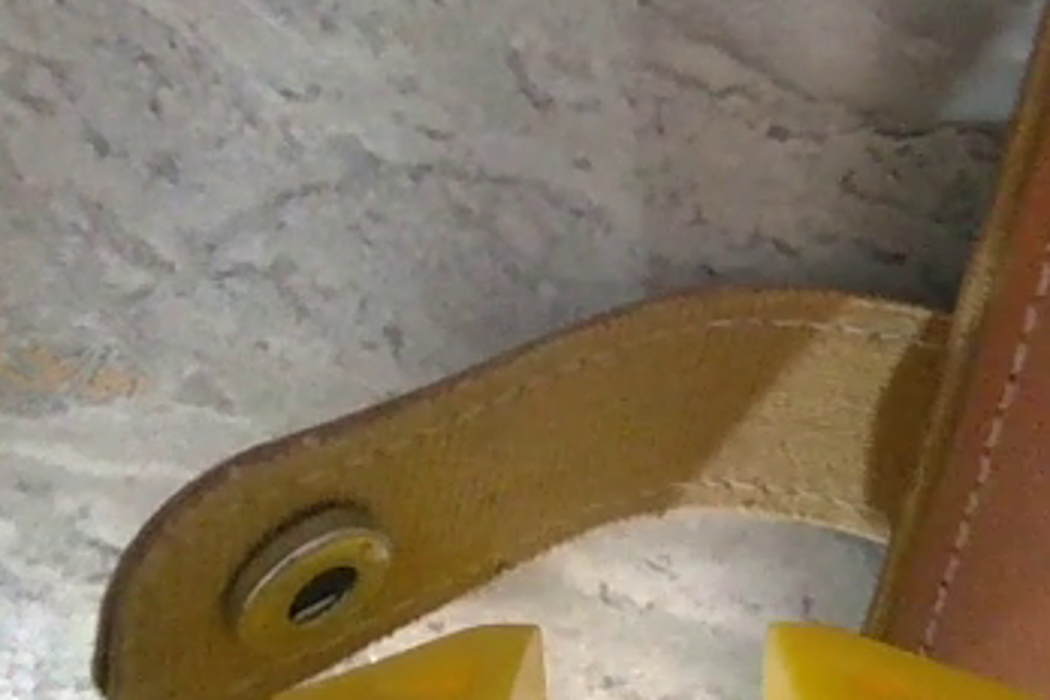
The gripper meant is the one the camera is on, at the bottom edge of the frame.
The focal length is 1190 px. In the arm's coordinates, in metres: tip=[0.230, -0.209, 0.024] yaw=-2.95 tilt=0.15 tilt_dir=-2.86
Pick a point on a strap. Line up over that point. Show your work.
Strap: pixel (565, 439)
Spot straight below the gripper: (633, 590)
Gap right in the image: about -0.006 m
Gap up in the image: about 0.022 m
Image right, in the arm's axes = (cos(yaw), sin(yaw)) = (cos(-2.95), sin(-2.95)) = (-0.982, -0.190)
Image up, in the arm's axes = (-sin(yaw), cos(yaw)) = (0.190, -0.982)
Move = gap right * image right + gap up * image up = -0.006 * (-0.982, -0.190) + 0.022 * (0.190, -0.982) = (0.010, -0.020) m
New position = tip + move = (0.230, -0.209) + (0.010, -0.020) = (0.240, -0.229) m
Length of the move = sqrt(0.010^2 + (-0.020)^2) = 0.022 m
Already lined up (within 0.02 m)? 0.022 >= 0.02, so no
